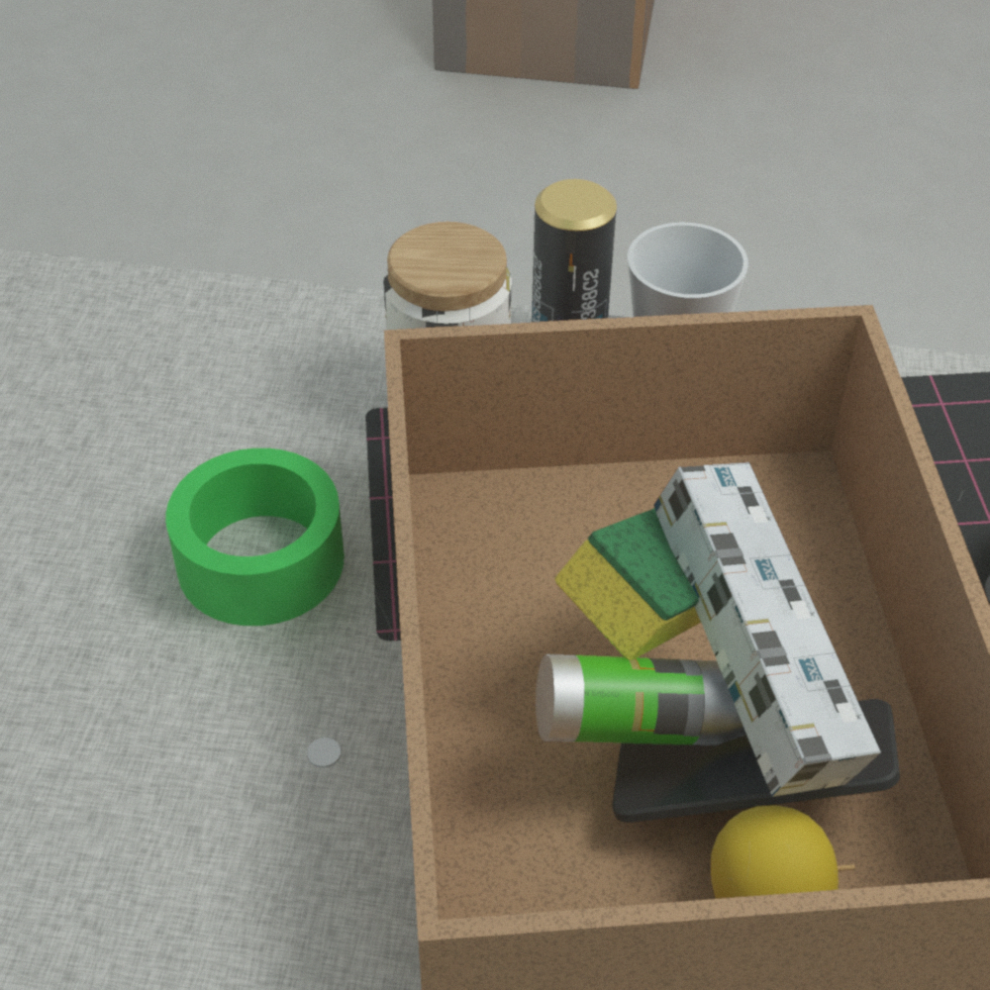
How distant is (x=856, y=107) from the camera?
257.4 centimetres

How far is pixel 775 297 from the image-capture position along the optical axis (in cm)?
224.2

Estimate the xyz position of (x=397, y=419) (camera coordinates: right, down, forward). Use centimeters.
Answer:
(-5.5, -4.3, 89.5)

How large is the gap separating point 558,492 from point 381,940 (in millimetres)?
328

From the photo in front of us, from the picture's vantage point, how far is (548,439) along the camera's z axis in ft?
3.327

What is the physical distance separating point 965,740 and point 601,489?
0.295 m

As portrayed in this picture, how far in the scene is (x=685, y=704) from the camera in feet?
2.632

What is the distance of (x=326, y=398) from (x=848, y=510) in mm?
359

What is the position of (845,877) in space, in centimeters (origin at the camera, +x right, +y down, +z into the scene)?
(18.5, 20.1, 82.7)

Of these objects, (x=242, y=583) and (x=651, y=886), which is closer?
(x=651, y=886)

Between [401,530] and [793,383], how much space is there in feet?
0.987

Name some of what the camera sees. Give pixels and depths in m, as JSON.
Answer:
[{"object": "bottle", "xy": [635, 701], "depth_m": 0.797}, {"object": "sponge", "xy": [631, 585], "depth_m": 0.802}]

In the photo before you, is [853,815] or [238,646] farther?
[238,646]

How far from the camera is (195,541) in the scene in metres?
0.927

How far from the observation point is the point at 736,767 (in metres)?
0.823

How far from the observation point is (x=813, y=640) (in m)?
0.789

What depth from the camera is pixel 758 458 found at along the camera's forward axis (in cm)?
103.9

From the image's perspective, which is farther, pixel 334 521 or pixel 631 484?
pixel 631 484
